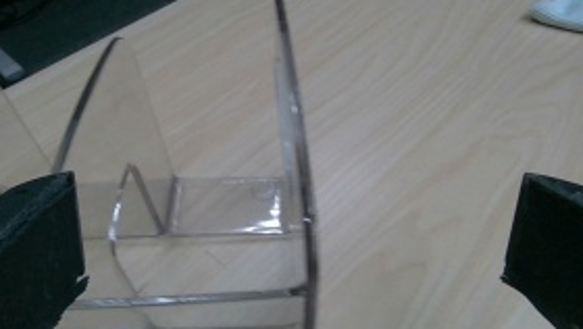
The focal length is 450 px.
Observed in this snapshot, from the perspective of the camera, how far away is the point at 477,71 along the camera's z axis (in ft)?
1.264

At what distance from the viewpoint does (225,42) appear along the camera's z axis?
0.429 metres

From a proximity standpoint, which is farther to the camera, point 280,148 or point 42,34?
point 42,34

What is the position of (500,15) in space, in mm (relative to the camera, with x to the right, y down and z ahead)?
(197, -141, 441)

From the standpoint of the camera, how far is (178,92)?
37.9cm

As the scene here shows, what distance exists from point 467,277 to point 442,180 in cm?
7.1

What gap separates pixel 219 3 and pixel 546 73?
31.7cm

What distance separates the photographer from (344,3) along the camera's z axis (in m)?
0.470

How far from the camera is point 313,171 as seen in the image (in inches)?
12.38

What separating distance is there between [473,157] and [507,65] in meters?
0.118

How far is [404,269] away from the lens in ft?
0.862

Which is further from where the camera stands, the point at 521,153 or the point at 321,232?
the point at 521,153

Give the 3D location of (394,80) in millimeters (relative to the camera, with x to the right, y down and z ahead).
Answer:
(84, -70, 380)

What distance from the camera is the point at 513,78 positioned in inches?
14.88

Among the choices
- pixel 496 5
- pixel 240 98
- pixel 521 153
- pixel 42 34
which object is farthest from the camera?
pixel 42 34

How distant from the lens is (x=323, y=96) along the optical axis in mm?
368

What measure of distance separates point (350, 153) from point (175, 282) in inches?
5.86

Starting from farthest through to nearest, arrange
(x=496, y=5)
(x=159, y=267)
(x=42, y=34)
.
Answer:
1. (x=42, y=34)
2. (x=496, y=5)
3. (x=159, y=267)

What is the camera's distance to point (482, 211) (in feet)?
0.949

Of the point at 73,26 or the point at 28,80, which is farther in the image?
the point at 73,26

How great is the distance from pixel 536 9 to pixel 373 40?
5.82 inches

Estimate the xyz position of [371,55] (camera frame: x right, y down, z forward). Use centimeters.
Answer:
(7.0, -9.7, 40.6)

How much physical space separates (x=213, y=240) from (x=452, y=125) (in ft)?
0.634
